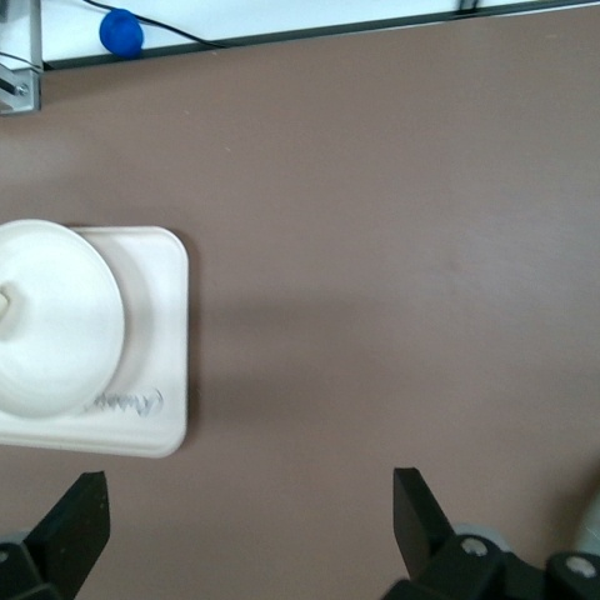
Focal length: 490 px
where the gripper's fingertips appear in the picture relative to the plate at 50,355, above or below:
Below.
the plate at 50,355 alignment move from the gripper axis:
Left 22.5 centimeters / down 3.4 centimeters.
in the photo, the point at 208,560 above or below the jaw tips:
Below.
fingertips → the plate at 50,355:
40.2 centimeters.
